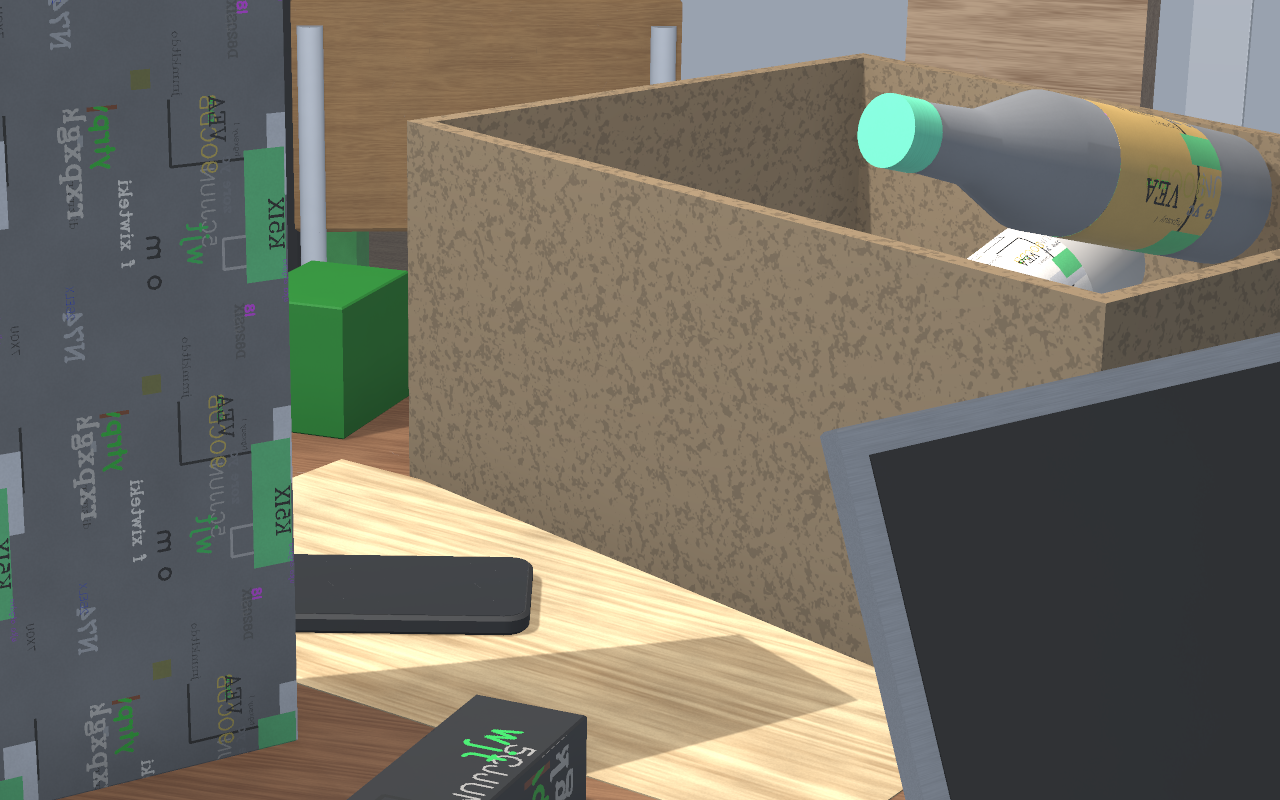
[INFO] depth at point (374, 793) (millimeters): 856
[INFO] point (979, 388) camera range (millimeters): 986
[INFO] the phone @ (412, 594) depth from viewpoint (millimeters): 1098
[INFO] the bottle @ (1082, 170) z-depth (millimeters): 1110
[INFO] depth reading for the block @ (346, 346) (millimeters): 1307
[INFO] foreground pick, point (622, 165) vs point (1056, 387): point (1056, 387)
